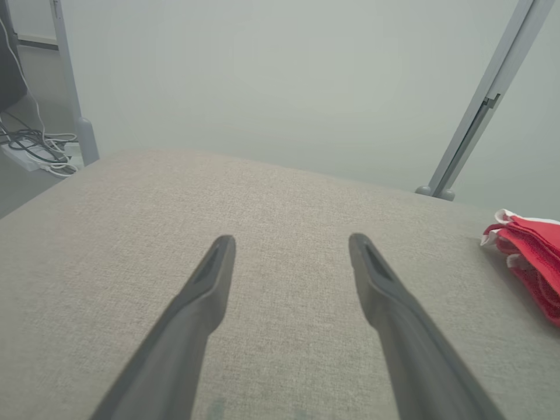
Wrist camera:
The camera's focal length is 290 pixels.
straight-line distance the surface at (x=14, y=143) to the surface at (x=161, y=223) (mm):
1211
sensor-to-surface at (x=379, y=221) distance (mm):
333
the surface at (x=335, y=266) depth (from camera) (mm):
258
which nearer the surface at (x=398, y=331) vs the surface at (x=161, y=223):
surface at (x=398, y=331)
